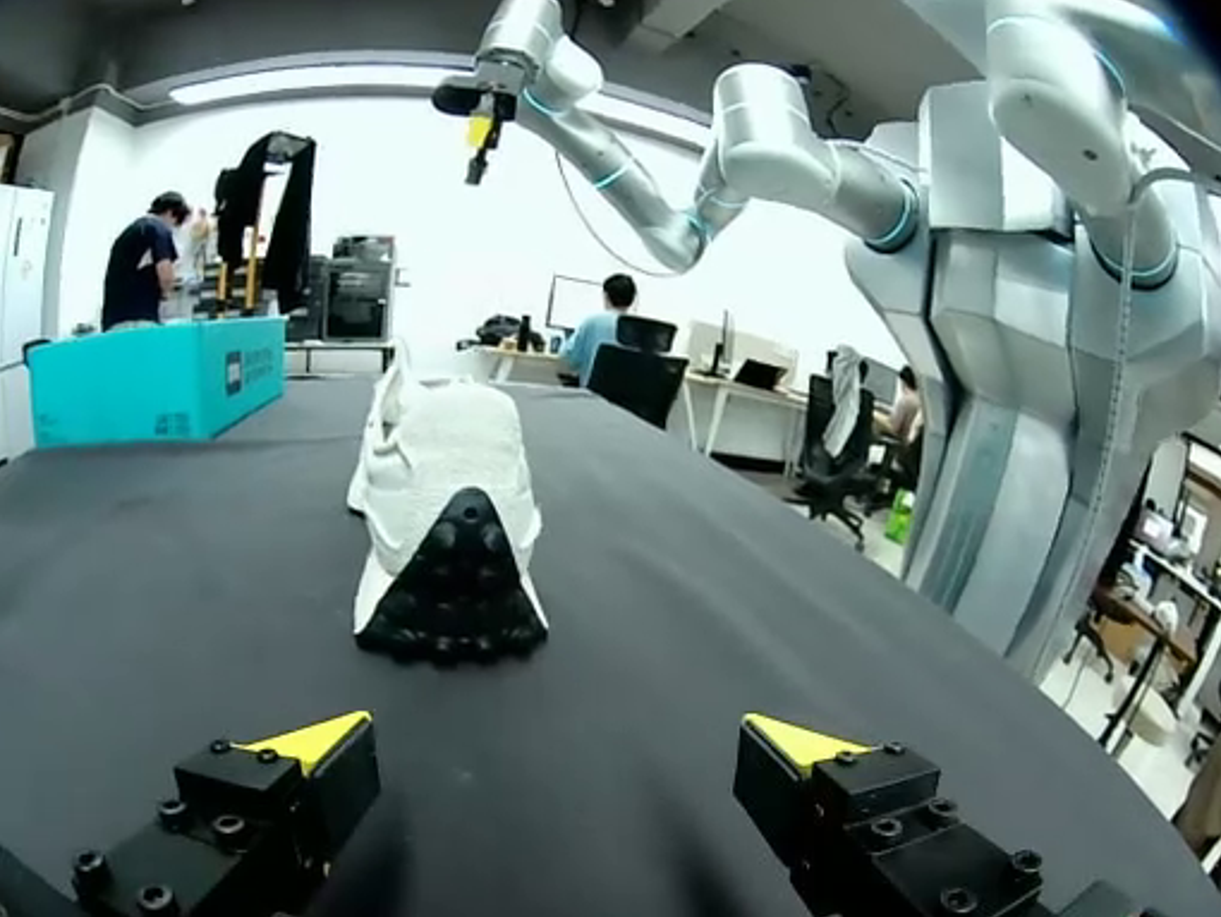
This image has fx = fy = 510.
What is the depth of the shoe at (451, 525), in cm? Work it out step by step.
Actual span ~ 12.1 cm
Opposite edges: (451, 384), (451, 662)
Span in the image = 662 - 384 = 278 px
Distance from the camera = focal length * actual span / span in the image = 510 * 12.1 / 278 = 22.2 cm
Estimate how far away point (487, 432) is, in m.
0.20
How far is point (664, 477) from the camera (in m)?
0.56
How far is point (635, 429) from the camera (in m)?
0.81
